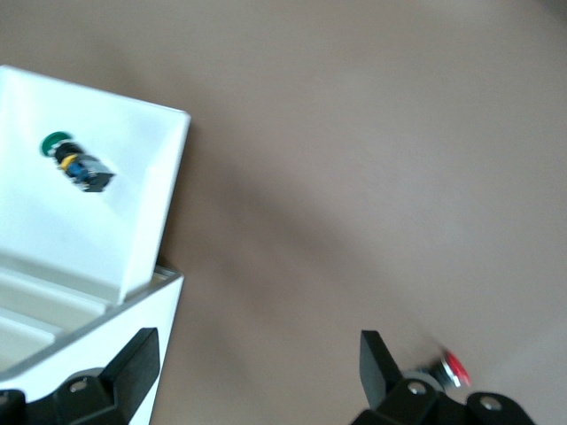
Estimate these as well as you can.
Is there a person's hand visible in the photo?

No, there is no person's hand visible in the photo.

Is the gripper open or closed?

Open, fingers apart.

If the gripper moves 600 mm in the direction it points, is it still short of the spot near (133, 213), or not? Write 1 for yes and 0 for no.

0

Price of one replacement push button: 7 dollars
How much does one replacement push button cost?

One replacement push button costs 7 dollars.

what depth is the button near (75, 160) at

394 mm

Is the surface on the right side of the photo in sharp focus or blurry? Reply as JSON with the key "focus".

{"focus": "blurry"}

